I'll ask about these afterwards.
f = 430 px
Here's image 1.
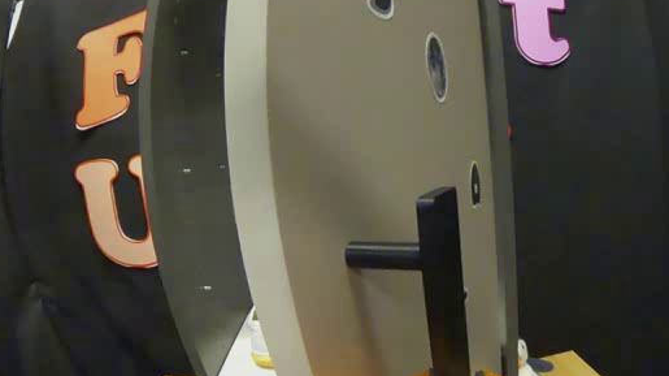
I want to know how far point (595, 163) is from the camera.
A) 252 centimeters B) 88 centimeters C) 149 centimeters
B)
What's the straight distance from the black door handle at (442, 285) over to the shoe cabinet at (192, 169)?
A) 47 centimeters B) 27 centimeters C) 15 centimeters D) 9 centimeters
A)
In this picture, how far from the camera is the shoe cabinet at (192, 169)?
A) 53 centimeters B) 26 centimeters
A)
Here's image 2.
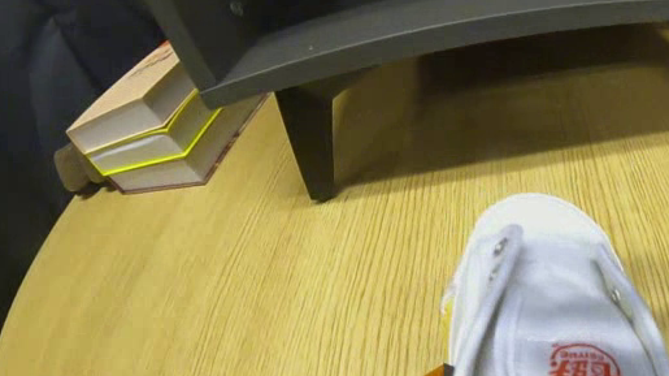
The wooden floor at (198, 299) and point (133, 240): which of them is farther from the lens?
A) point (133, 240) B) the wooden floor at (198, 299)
A)
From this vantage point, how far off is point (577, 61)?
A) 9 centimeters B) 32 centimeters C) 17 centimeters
B)
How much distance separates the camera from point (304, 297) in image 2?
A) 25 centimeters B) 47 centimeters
A)
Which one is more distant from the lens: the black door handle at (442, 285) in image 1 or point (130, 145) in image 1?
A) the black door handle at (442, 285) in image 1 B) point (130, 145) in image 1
B)
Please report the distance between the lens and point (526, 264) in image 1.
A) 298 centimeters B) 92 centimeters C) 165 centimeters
B)
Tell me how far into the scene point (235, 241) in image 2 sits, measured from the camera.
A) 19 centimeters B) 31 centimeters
B)
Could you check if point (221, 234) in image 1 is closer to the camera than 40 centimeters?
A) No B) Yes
A)
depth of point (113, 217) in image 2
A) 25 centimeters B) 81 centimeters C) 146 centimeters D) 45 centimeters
D)
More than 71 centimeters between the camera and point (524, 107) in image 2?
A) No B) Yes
A)
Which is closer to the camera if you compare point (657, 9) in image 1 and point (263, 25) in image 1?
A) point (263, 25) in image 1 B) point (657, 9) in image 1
A)
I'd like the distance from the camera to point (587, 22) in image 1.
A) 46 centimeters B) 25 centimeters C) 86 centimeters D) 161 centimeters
C)
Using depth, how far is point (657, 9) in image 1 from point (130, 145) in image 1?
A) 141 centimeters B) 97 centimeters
A)
